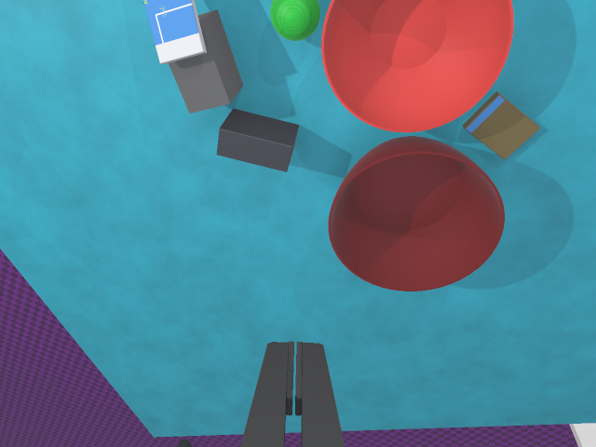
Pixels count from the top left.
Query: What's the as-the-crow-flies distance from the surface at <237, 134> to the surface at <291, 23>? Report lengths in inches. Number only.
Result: 4.2
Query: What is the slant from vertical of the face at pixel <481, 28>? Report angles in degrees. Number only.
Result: 37
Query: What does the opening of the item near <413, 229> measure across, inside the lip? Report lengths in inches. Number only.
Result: 6.2
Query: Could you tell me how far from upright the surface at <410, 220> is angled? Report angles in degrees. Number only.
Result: 90
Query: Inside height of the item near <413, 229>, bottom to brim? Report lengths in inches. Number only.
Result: 3.1
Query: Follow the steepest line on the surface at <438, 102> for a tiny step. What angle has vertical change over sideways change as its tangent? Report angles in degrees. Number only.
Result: 57
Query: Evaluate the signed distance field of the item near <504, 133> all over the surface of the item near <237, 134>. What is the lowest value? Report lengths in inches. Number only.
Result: 6.4
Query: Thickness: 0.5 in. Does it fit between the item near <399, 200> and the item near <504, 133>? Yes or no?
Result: yes
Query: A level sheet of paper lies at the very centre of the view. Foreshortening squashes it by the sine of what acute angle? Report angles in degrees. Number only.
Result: 54
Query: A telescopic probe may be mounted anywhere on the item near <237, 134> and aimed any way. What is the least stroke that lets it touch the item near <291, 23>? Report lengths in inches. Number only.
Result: 3.3
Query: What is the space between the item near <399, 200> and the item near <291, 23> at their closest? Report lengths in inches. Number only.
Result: 4.6
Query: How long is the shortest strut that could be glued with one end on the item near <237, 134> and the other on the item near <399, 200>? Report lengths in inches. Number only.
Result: 2.1
